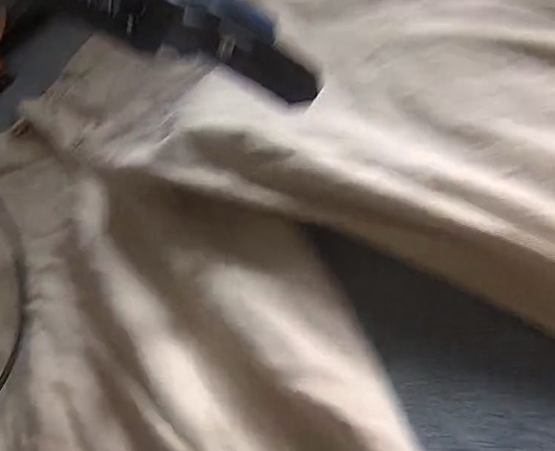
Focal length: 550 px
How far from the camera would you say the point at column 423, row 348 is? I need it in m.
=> 0.193 m or so.
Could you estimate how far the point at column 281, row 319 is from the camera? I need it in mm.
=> Roughly 214 mm from the viewpoint.
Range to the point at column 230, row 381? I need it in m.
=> It's roughly 0.209 m from the lens.
